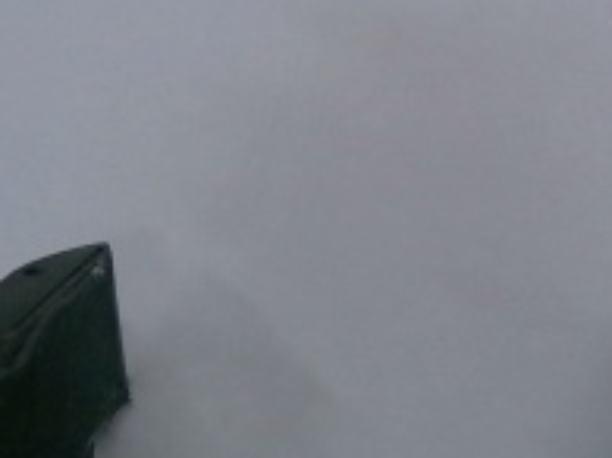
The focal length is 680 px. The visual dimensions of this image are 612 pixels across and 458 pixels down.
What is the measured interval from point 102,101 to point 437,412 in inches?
3.47

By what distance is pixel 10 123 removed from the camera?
0.138 meters

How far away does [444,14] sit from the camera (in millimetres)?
145

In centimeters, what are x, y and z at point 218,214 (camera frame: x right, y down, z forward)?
(-1.6, -0.3, 12.8)

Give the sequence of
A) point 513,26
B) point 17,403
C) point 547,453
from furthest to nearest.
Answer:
point 513,26 > point 547,453 > point 17,403

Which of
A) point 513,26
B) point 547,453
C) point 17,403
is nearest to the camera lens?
point 17,403

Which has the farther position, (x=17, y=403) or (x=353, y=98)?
(x=353, y=98)

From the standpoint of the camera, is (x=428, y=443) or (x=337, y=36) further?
(x=337, y=36)

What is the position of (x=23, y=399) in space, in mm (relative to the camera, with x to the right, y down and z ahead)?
(-28, 17, 71)

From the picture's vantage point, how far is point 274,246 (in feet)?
0.409

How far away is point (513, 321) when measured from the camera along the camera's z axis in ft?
0.380

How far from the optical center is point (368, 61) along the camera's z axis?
0.141 m

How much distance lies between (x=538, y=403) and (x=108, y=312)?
0.069 metres

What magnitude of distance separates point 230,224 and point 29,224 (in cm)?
3.6

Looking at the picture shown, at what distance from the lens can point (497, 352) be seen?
114 millimetres

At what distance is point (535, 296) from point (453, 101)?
1.69 inches

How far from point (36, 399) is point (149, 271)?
51mm

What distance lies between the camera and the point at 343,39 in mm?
143

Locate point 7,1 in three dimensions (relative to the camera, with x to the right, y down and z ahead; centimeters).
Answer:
(-6.4, -4.9, 15.2)

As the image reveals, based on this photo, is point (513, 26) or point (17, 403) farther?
point (513, 26)

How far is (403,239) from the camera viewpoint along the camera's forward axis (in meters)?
0.124

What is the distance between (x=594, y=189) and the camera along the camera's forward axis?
0.125 m
